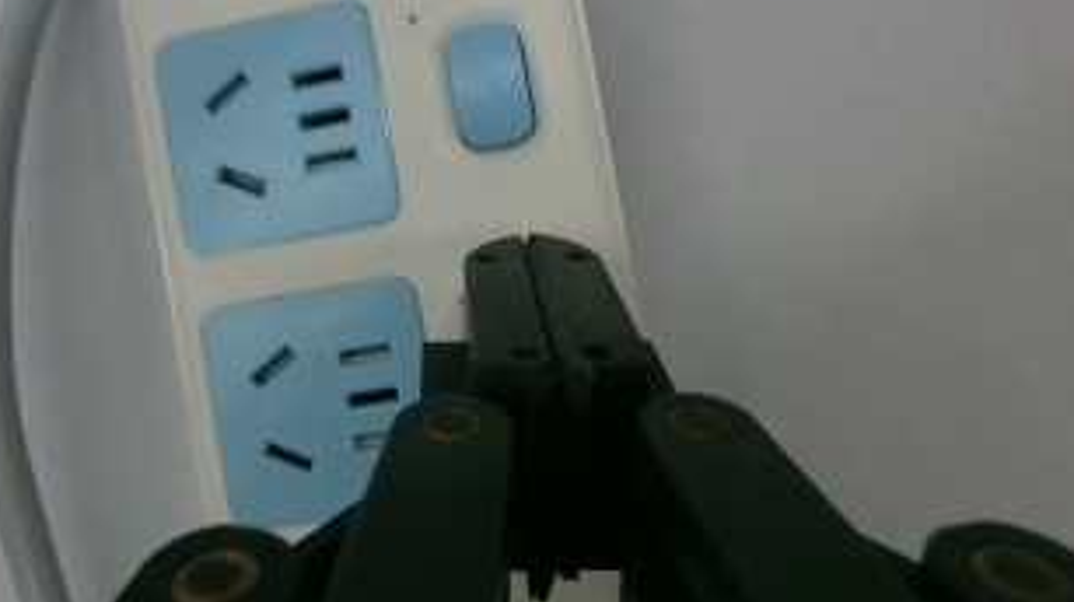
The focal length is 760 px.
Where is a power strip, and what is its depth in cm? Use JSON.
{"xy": [571, 22], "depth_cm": 11.1}
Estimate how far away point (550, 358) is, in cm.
7.6
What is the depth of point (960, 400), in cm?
13.1
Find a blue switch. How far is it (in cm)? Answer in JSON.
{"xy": [488, 85], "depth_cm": 11.0}
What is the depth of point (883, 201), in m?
0.13
